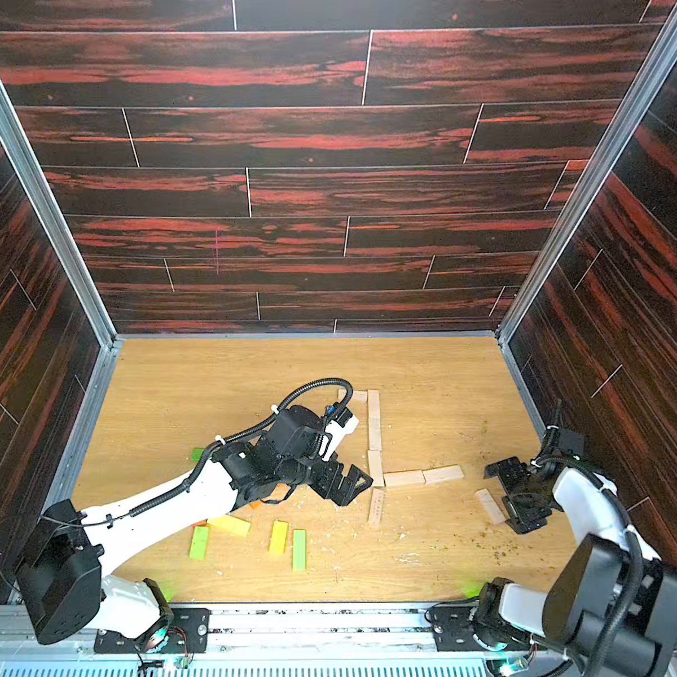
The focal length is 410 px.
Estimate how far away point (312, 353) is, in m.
1.168
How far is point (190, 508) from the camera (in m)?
0.495
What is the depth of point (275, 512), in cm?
88.4
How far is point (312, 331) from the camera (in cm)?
122.6
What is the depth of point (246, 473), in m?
0.554
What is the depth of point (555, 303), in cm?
102.2
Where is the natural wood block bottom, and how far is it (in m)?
(376, 508), 0.883 m
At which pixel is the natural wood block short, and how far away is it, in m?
(394, 478), 0.910 m
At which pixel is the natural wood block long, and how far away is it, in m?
(373, 396), 1.066 m
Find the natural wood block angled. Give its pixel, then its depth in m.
(444, 473), 0.957 m
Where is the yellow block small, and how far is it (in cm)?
(277, 545), 83.7 cm
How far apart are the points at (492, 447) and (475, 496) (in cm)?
14.7
